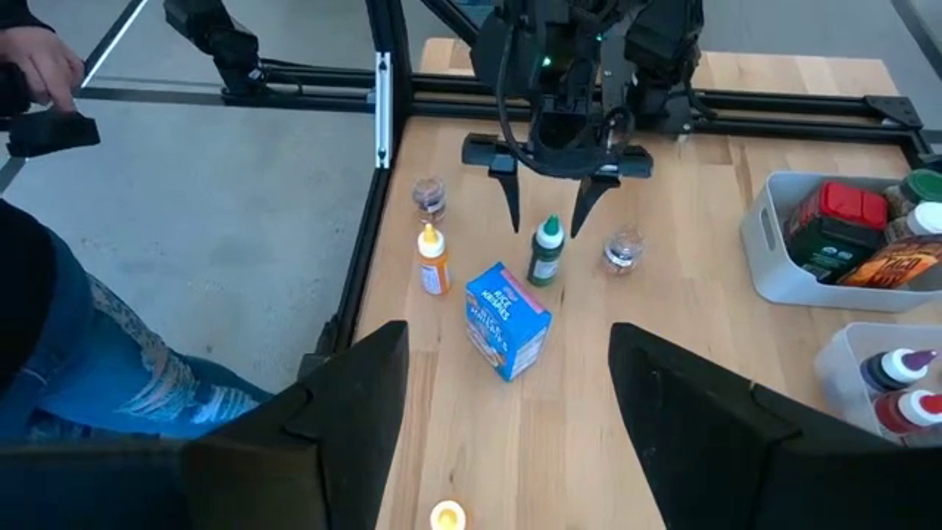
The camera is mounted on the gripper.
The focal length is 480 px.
**Where's the orange bottle @ <429, 261> relative to the claw, left or right?**
Left.

**What's the z-distance of the orange bottle @ <429, 261> from the camera? [mm]**
509 millimetres.

